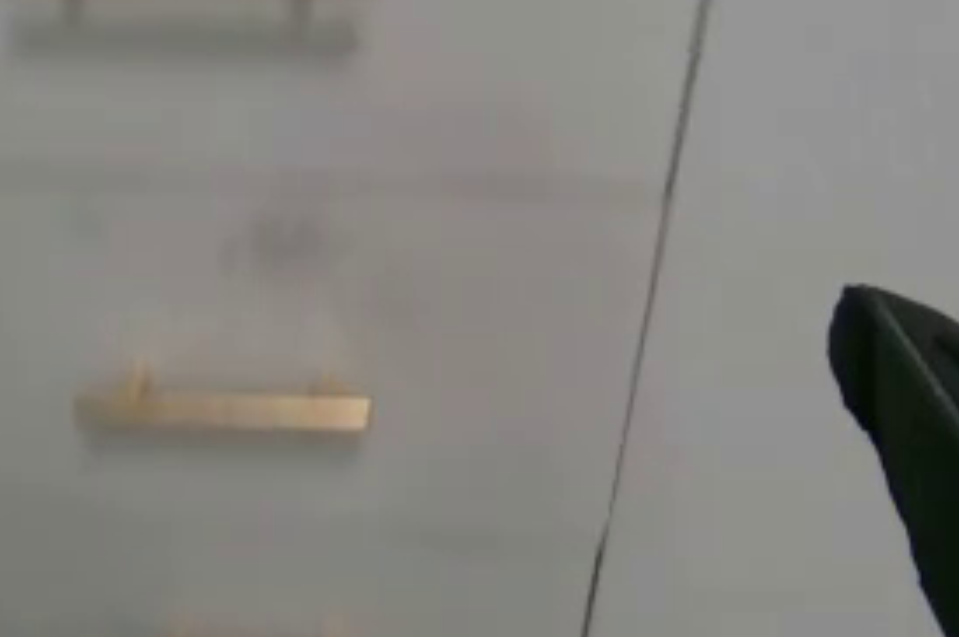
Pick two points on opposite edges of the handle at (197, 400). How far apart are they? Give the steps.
Actual size ≈ 15.6 cm
Edge pixels: (78, 397), (369, 406)
Size in the image = √((369 − 78)² + (406 − 397)²) = 291 px
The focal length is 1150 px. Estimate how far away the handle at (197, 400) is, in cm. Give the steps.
Distance = focal length × actual size / size in the image = 1150 × 15.6 / 291 = 61.6 cm
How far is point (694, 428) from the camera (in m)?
0.593
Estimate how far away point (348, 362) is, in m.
0.585
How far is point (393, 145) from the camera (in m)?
0.504
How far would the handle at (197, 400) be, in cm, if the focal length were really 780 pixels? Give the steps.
Distance = focal length × actual size / size in the image = 780 × 15.6 / 291 = 41.8 cm
